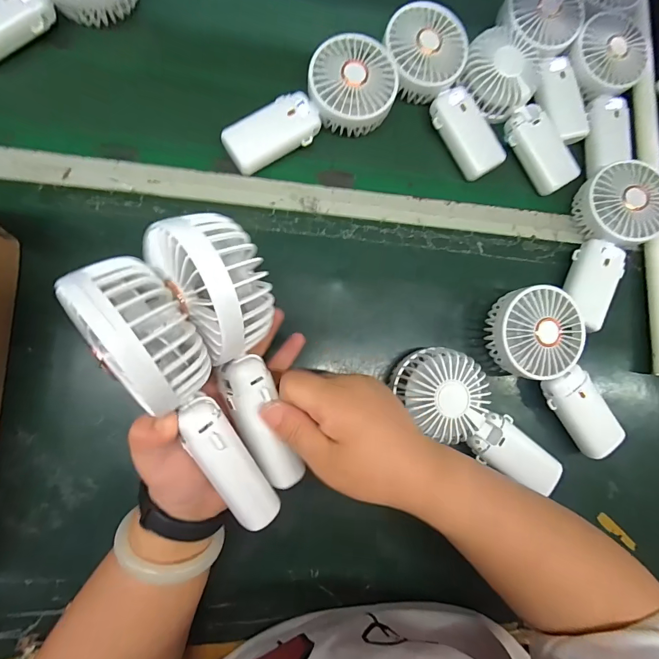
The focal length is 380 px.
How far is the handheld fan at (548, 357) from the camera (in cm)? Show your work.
Edges: (494, 303), (625, 439)
True size ≈ 18.7 cm
Size in the image = √((625 − 494)² + (439 − 303)²) = 189 px
Distance = focal length × true size / size in the image = 380 × 18.7 / 189 = 37.6 cm
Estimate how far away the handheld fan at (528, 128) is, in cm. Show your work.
Edges: (477, 36), (575, 178)
True size ≈ 18.7 cm
Size in the image = √((575 − 477)² + (178 − 36)²) = 173 px
Distance = focal length × true size / size in the image = 380 × 18.7 / 173 = 41.1 cm
